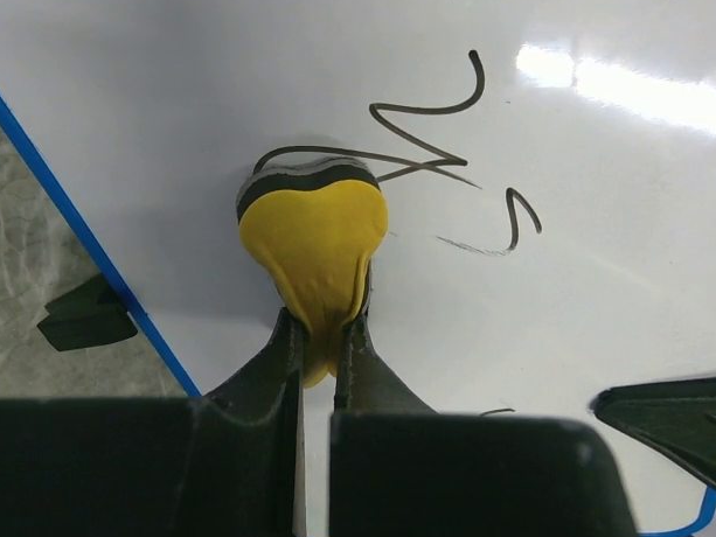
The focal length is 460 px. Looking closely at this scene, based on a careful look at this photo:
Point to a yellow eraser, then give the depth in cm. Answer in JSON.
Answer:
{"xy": [313, 241], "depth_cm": 11.7}

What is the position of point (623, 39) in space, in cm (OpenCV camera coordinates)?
(6.3, -5.5, 10.9)

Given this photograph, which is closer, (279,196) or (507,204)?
(279,196)

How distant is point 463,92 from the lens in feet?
0.387

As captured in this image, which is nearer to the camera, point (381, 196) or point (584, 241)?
point (381, 196)

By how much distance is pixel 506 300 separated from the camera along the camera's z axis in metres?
0.152

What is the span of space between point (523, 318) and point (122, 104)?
141 millimetres

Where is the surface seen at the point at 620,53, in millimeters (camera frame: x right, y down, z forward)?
(64, -52, 111)

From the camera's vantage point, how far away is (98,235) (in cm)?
15.1

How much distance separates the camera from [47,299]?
0.166 metres

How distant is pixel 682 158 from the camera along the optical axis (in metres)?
0.124

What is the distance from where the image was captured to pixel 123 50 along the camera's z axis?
119mm

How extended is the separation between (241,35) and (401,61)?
41 millimetres

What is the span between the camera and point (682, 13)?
0.106 metres

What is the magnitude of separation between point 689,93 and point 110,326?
187 mm

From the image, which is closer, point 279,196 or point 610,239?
point 279,196

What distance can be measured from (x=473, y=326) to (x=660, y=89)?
0.087m

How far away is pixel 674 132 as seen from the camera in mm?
120
